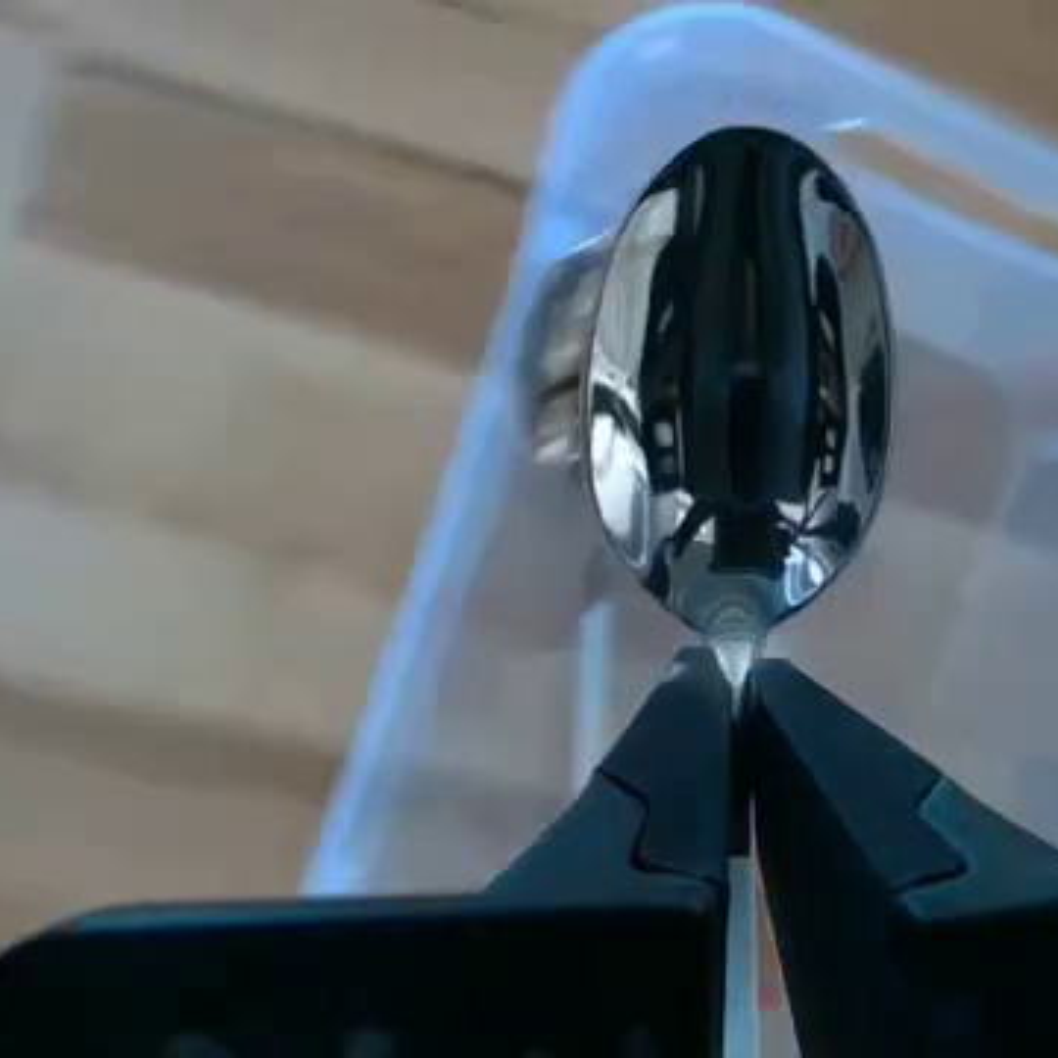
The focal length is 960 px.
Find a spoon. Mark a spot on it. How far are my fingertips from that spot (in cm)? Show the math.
Where the fingertips would meet: pixel (760, 691), depth: about 10.9 cm
Spoon: pixel (736, 383), depth: about 10.3 cm
Ahead = object depth - fingertip depth = 10.3 - 10.9 = -0.6 cm
Right of the fingertips: about -0.3 cm
Down from the fingertips: about -3.4 cm
Distance = sqrt(ahead^2 + right^2 + down^2) = sqrt((-0.6)^2 + (-0.3)^2 + (-3.4)^2) = 3.5 cm
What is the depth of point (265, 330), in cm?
20.2
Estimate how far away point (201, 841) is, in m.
0.21
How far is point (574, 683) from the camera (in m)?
0.22
